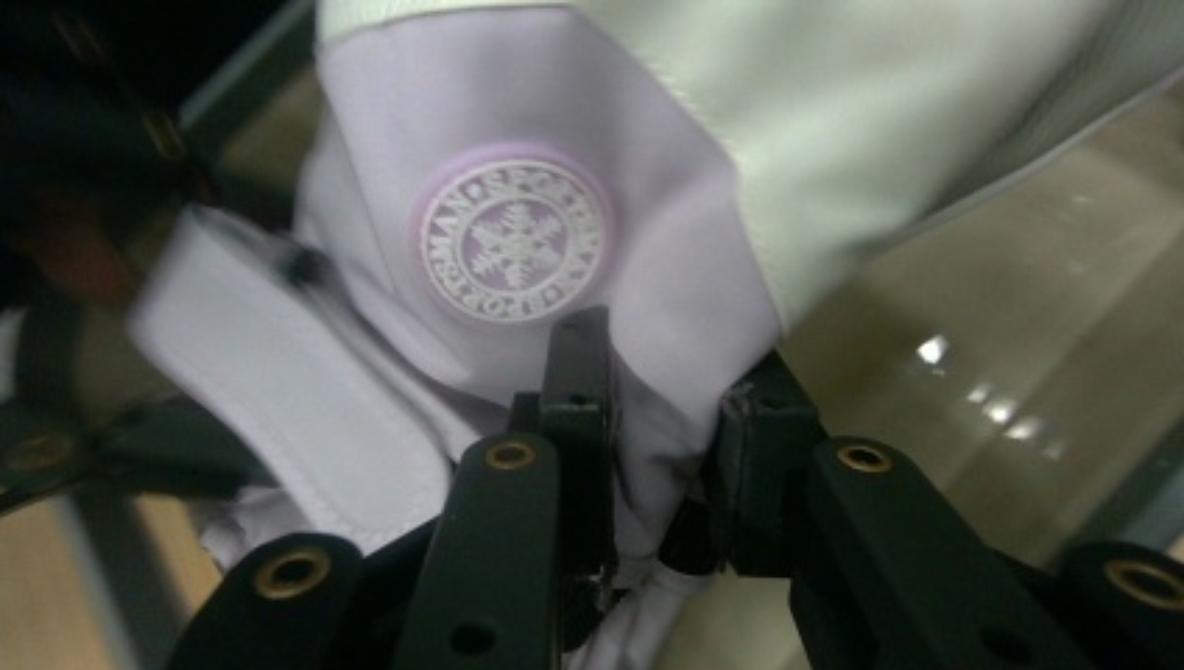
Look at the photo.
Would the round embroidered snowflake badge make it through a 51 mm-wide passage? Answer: yes
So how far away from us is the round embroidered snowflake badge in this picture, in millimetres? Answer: 84 mm
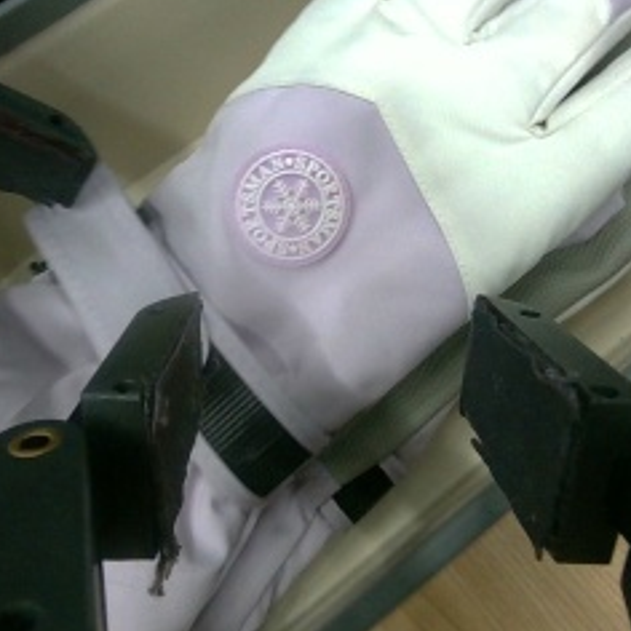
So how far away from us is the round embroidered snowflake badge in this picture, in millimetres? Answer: 141 mm
